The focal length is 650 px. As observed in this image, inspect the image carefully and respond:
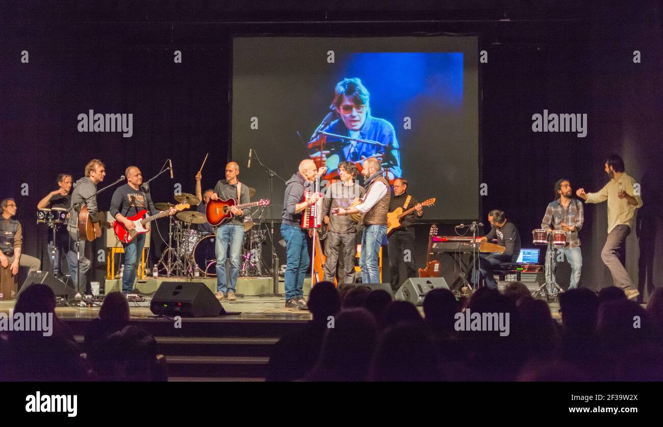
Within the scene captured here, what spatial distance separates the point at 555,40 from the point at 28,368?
31.1 ft

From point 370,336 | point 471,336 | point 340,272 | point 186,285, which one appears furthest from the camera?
point 340,272

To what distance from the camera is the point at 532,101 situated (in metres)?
11.2

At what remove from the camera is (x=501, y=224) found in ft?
30.4

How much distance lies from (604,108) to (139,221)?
260 inches

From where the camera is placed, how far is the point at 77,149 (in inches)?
463

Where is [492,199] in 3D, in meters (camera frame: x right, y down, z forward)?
(2.87, -0.24, 11.61)

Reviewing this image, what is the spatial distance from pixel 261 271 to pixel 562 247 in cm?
507

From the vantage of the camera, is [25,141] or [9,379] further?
[25,141]

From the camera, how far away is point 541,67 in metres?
11.1

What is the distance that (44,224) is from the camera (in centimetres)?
1018

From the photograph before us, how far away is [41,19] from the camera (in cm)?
912

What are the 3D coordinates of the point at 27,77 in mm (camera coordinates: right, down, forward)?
(-4269, -1907, 9172)

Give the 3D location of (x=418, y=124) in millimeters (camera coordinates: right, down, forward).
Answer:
(1458, -1496, 10938)

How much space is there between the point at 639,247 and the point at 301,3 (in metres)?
5.83

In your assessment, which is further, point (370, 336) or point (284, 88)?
point (284, 88)

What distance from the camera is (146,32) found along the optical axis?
1109 cm

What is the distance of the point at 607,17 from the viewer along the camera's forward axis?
8.98 m

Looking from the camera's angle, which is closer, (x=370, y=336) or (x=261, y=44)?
(x=370, y=336)

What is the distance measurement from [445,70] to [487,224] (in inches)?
108

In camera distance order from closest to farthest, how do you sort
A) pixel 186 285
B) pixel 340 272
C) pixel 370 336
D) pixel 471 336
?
pixel 370 336, pixel 471 336, pixel 186 285, pixel 340 272

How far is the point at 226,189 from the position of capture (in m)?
8.25

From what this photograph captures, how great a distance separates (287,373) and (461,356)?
1.06 metres
